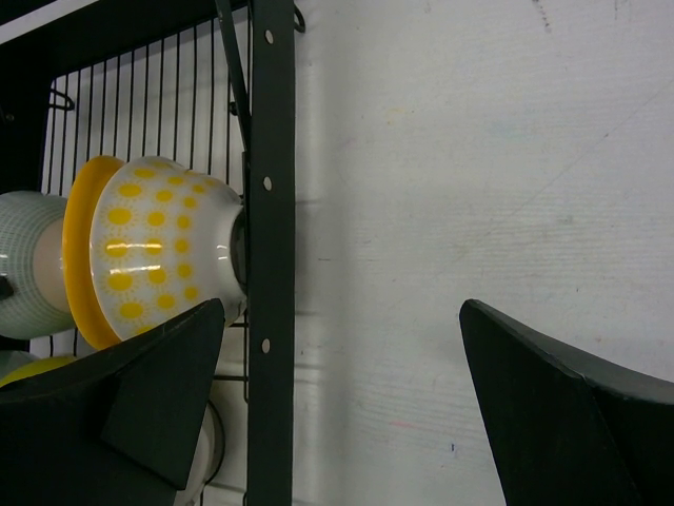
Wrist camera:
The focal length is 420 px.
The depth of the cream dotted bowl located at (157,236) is 20.2 centimeters.
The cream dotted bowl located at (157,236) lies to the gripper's left.
